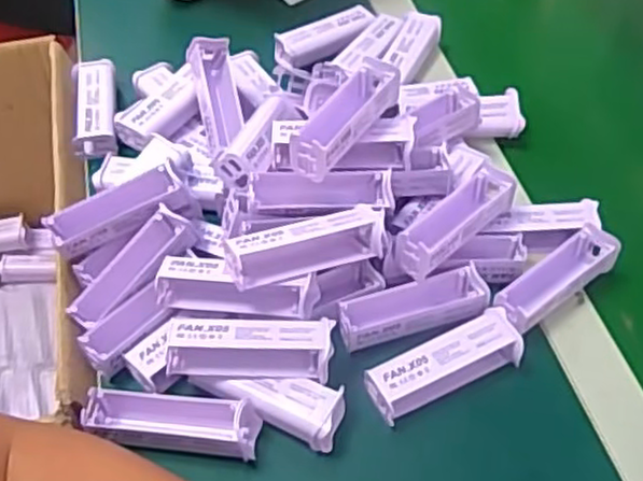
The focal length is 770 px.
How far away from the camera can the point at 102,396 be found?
46.8 centimetres

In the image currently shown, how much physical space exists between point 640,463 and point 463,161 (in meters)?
0.25

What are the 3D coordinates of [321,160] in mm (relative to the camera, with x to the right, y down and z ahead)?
(0, -51, 494)

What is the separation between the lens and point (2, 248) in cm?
84.2

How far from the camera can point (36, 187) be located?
85.1 centimetres

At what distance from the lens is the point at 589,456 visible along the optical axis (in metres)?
0.47

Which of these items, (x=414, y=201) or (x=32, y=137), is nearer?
(x=414, y=201)

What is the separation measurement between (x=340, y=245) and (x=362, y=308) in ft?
0.14

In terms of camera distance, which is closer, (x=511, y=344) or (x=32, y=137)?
(x=511, y=344)

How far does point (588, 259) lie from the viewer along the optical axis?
0.55 metres

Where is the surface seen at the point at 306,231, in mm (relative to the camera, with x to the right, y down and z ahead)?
(-10, -5, 484)

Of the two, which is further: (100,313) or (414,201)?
(414,201)

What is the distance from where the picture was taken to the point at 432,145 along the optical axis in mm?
575

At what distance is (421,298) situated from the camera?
515 millimetres

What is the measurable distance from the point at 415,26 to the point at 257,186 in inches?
11.12

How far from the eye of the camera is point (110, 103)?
66.0 centimetres

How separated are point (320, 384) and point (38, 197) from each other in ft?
1.71

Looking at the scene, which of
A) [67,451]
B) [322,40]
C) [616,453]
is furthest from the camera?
[322,40]

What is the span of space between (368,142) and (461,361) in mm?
167

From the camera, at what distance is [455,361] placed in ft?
1.58

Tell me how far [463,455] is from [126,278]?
0.821 feet

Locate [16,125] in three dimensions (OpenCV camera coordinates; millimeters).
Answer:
(-315, -119, 790)

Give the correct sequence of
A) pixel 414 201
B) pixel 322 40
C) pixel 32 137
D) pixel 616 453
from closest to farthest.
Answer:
pixel 616 453 < pixel 414 201 < pixel 322 40 < pixel 32 137
